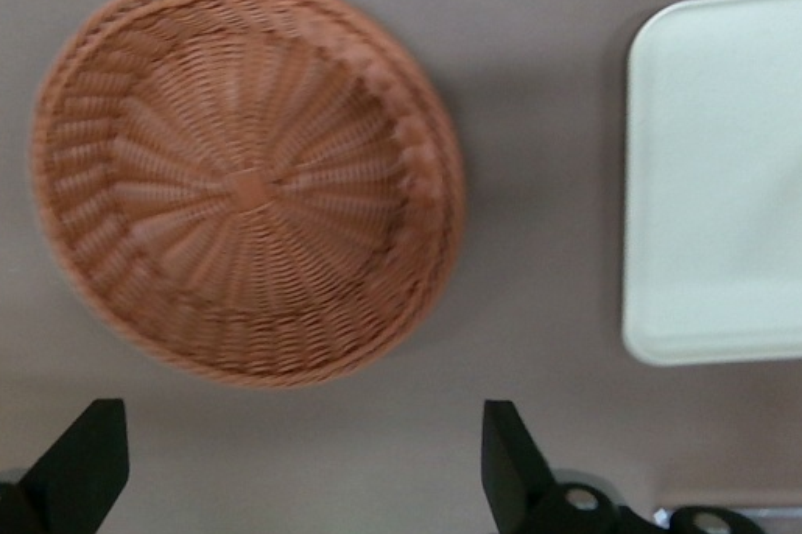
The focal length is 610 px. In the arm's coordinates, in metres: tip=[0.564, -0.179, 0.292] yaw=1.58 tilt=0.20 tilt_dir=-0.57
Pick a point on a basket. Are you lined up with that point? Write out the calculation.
Basket: at (243, 176)
Going straight down, the gripper lands at: (378, 160)
Error right in the picture ≈ -0.098 m
Error up in the picture ≈ -0.014 m
Picture right, in the arm's axes = (cos(yaw), sin(yaw)) = (cos(1.58), sin(1.58)) = (-0.009, 1.000)
Picture up, in the arm's axes = (-sin(yaw), cos(yaw)) = (-1.000, -0.009)
Move = error right × picture right + error up × picture up = -0.098 × (-0.009, 1.000) + (-0.014) × (-1.000, -0.009) = (0.015, -0.098) m
Goal = tip + move = (0.564, -0.179) + (0.015, -0.098) = (0.579, -0.277) m
Length of the move = √(0.015² + (-0.098)²) = 0.099 m
Lined up (within 0.02 m)? 0.099 ≥ 0.02, so no
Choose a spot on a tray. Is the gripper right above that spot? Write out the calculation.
Tray: at (740, 176)
Going straight down, the gripper lands at: (378, 160)
Error right in the picture ≈ 0.249 m
Error up in the picture ≈ -0.010 m
Picture right, in the arm's axes = (cos(yaw), sin(yaw)) = (cos(1.58), sin(1.58)) = (-0.009, 1.000)
Picture up, in the arm's axes = (-sin(yaw), cos(yaw)) = (-1.000, -0.009)
Move = error right × picture right + error up × picture up = 0.249 × (-0.009, 1.000) + (-0.010) × (-1.000, -0.009) = (0.008, 0.249) m
Goal = tip + move = (0.564, -0.179) + (0.008, 0.249) = (0.572, 0.070) m
Length of the move = √(0.008² + 0.249²) = 0.249 m
Lined up (within 0.02 m)? 0.249 ≥ 0.02, so no
